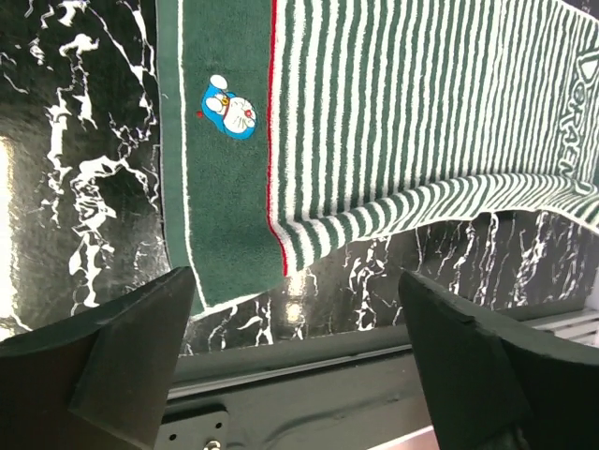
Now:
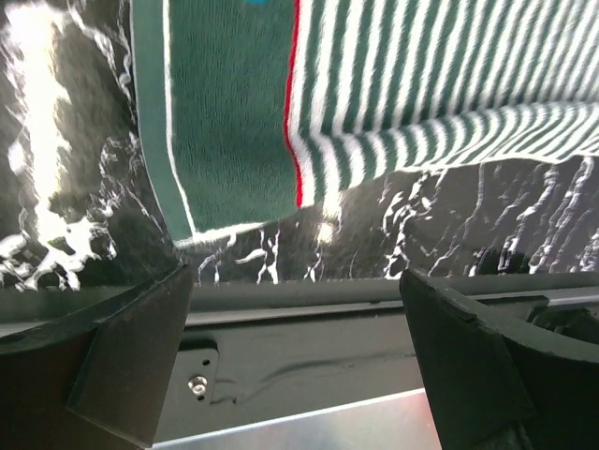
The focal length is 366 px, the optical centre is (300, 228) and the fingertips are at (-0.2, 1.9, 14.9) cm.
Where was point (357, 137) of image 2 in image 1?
[321, 220]
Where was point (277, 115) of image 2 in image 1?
[262, 212]
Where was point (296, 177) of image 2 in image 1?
[281, 254]
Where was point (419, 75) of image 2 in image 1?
[357, 173]
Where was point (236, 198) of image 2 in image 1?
[237, 276]
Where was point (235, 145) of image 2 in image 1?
[234, 236]
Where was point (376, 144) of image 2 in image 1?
[336, 224]
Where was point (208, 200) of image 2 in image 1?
[216, 280]
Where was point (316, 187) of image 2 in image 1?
[297, 260]
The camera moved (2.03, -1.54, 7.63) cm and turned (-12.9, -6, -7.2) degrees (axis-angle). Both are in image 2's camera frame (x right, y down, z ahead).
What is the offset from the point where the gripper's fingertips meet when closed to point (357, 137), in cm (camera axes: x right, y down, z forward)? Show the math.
In image 1: (321, 220)
Lens distortion: small
Without the rotation = (321, 220) rotated by (12.9, 6, 7.2) degrees = (367, 141)
Shift in x = 367 - 357 = 10 px
Pixels from centre = 367 - 300 = 67 px
Depth = (focal length * move right - pixels from centre * move ahead) / shift = (366 * 2.03 - 67 * 7.63) / 10 = (742.98 - 511.21) / 10 = 231.77 / 10 = 23.2 cm
Right of the camera = (x - centre x) * depth / focal length = (357 - 300) * 23.2 / 366 = 3.6 cm
Down from the camera = (y - centre y) * depth / focal length = (137 - 228) * 23.2 / 366 = -5.8 cm
Offset = (right, down, depth) - fingertips = (3.6, -5.8, 23.2) - (-0.2, 1.9, 14.9) = (3.8, -7.7, 8.3) cm
If I closed now, would that point be between the fingertips? no
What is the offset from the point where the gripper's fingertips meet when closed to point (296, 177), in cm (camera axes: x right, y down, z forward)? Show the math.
In image 1: (281, 254)
Lens distortion: small
Without the rotation = (281, 254) rotated by (12.9, 6, 7.2) degrees = (322, 171)
Shift in x = 322 - 296 = 26 px
Pixels from centre = 322 - 300 = 22 px
Depth = (focal length * move right - pixels from centre * move ahead) / shift = (366 * 2.03 - 22 * 7.63) / 26 = (742.98 - 167.86) / 26 = 575.12 / 26 = 22.1 cm
Right of the camera = (x - centre x) * depth / focal length = (296 - 300) * 22.1 / 366 = -0.2 cm
Down from the camera = (y - centre y) * depth / focal length = (177 - 228) * 22.1 / 366 = -3.1 cm
Offset = (right, down, depth) - fingertips = (-0.2, -3.1, 22.1) - (-0.2, 1.9, 14.9) = (0.0, -5.0, 7.2) cm
If I closed now, would that point be between the fingertips? no
